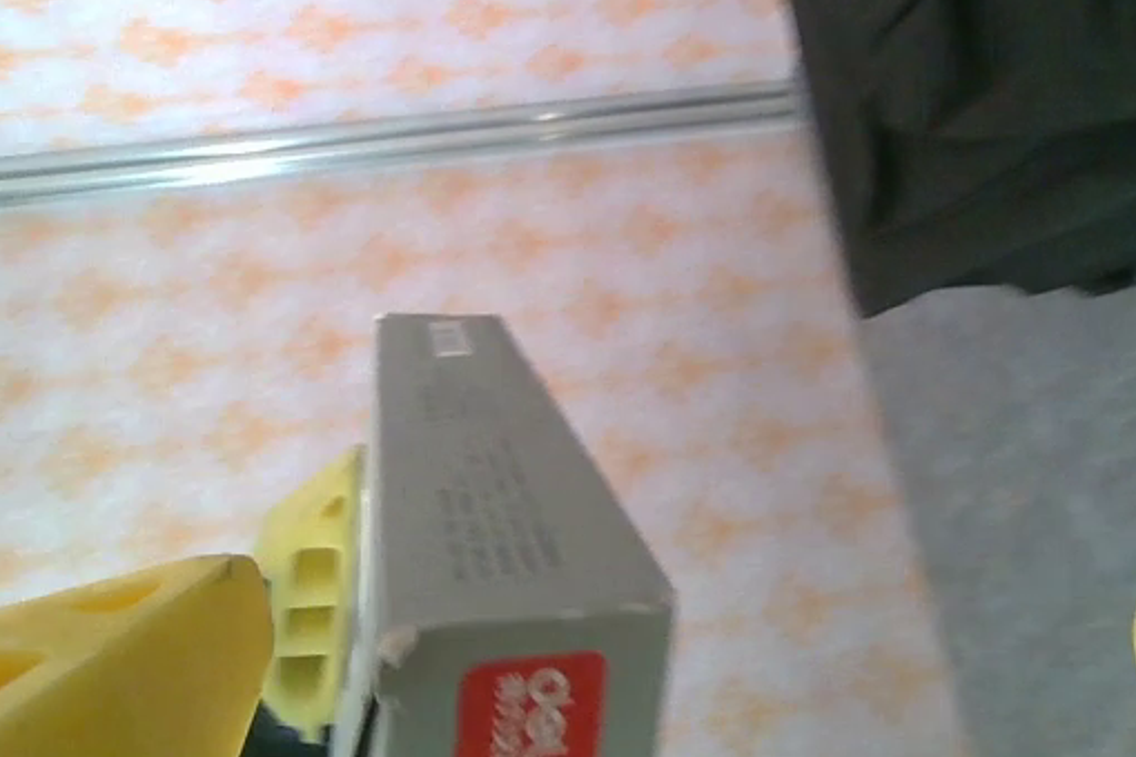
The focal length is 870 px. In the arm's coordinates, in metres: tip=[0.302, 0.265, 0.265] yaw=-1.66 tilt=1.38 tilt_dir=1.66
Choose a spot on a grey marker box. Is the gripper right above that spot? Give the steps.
Grey marker box: at (515, 597)
Where the gripper would land: (703, 596)
Gap right in the image: about -0.007 m
Gap up in the image: about -0.004 m
Image right, in the arm's axes = (cos(yaw), sin(yaw)) = (cos(-1.66), sin(-1.66)) = (-0.089, -0.996)
Image up, in the arm's axes = (-sin(yaw), cos(yaw)) = (0.996, -0.089)
Move = gap right * image right + gap up * image up = -0.007 * (-0.089, -0.996) + (-0.004) * (0.996, -0.089) = (-0.003, 0.007) m
Target = tip + move = (0.302, 0.265) + (-0.003, 0.007) = (0.299, 0.272) m
Length of the move = sqrt((-0.003)^2 + 0.007^2) = 0.008 m
Lined up (within 0.02 m)? 0.008 < 0.02, so yes
